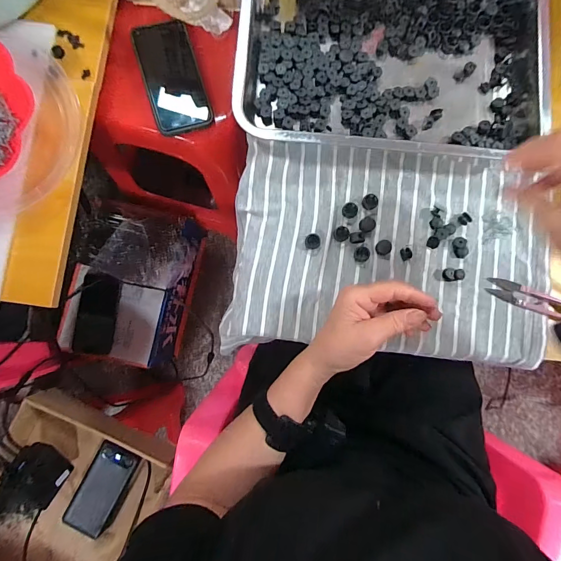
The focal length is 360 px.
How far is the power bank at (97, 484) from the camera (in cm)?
61.5
